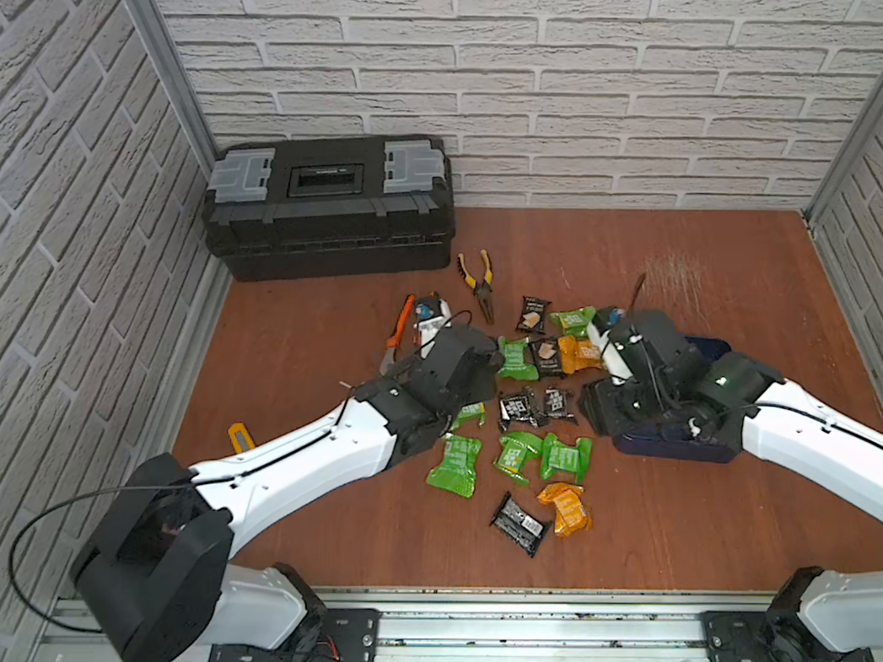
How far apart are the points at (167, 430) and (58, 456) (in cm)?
19.0
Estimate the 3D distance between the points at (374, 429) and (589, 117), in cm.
74.6
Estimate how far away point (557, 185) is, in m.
1.228
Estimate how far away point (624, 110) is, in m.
1.098
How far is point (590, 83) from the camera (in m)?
1.052
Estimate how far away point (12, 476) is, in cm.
69.9
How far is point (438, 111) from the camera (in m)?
1.101
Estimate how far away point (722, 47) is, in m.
1.002
